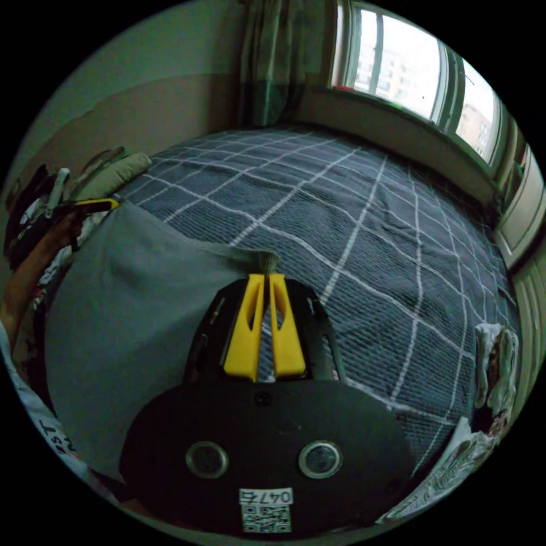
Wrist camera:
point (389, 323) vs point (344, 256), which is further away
In terms of distance to the camera, between point (389, 323) and point (344, 256) the larger belongs to point (344, 256).
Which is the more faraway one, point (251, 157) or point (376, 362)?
In terms of distance to the camera, between point (251, 157) and point (376, 362) the larger belongs to point (251, 157).
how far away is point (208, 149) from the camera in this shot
In camera coordinates, point (208, 149) has a depth of 27.5 in.
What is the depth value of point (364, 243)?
Point (364, 243) appears at a camera distance of 14.9 in.
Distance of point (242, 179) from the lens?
The image puts point (242, 179) at a depth of 19.3 in.
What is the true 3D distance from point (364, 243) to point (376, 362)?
Point (364, 243) and point (376, 362) sit about 11.4 in from each other.
